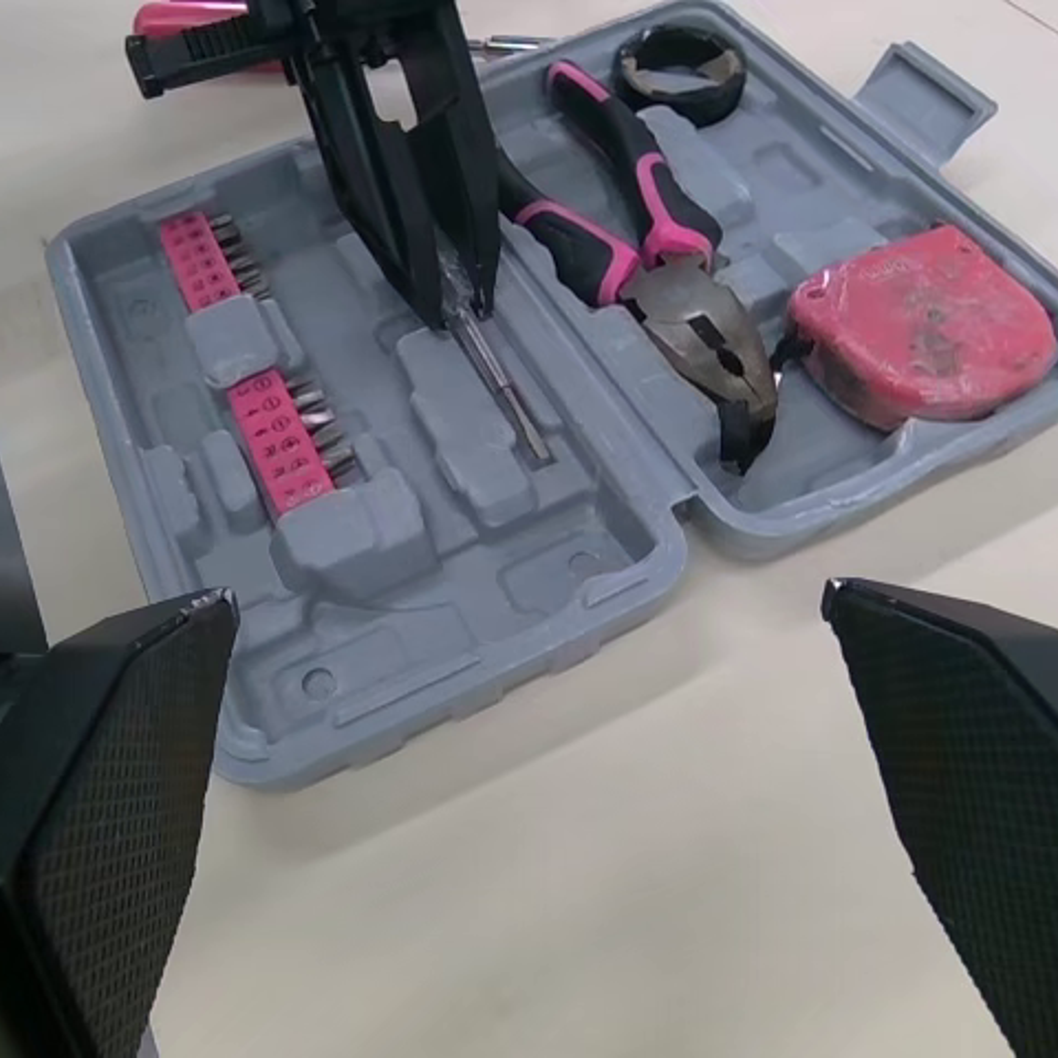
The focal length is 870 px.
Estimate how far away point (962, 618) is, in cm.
7.6
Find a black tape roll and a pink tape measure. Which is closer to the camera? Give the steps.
Black tape roll: pixel (686, 69), depth ≈ 30.9 cm
Pink tape measure: pixel (915, 329), depth ≈ 22.4 cm
Comparison: 22.4 < 30.9
Closer to the camera: pink tape measure
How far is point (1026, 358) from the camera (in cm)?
21.7
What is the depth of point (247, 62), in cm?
21.5
